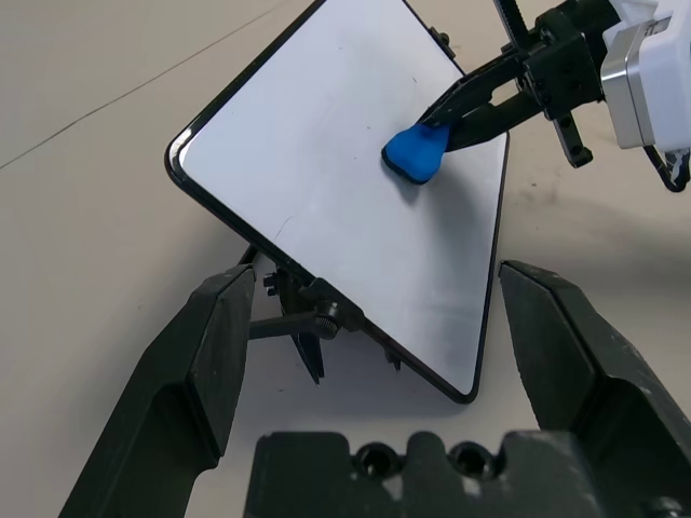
Determine the physical width of the blue eraser at (414, 153). Measure in mm. Digits only.
32
